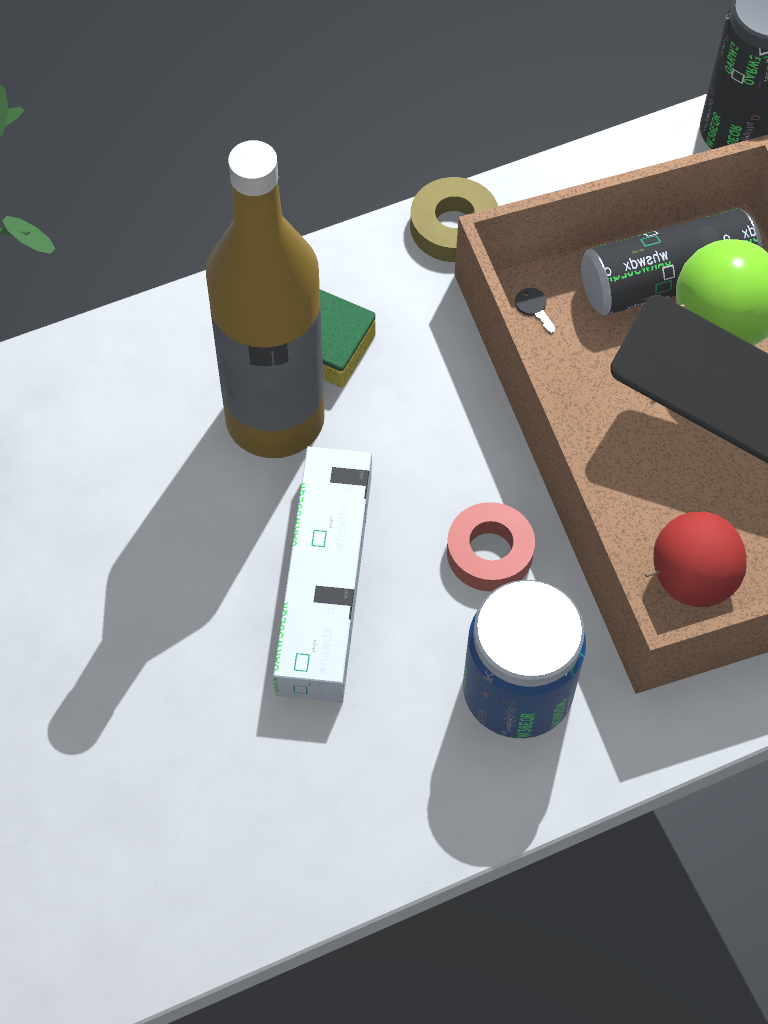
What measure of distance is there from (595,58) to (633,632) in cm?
144.7

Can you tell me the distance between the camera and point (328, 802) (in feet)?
4.010

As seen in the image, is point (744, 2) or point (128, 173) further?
point (128, 173)

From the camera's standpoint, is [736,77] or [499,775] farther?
[736,77]

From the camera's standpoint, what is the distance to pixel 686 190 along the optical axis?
1.421 metres

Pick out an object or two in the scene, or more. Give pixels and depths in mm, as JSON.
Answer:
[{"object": "jar", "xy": [523, 658], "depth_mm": 1161}]

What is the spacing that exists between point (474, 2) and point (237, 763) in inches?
62.40

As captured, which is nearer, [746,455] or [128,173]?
[746,455]

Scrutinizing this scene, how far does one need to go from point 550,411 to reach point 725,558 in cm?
16.3

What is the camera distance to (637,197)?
140.7cm

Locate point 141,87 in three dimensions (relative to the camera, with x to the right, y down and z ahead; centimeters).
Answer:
(-33.1, -57.9, 244.7)

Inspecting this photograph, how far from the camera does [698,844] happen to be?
1944 mm

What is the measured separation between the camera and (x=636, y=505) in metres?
1.331

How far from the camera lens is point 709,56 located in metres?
2.482

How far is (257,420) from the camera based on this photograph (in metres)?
1.305

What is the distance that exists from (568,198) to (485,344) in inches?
5.06

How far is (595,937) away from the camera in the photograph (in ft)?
6.217

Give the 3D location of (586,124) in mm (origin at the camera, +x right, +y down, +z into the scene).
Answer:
(274, -523, 2422)
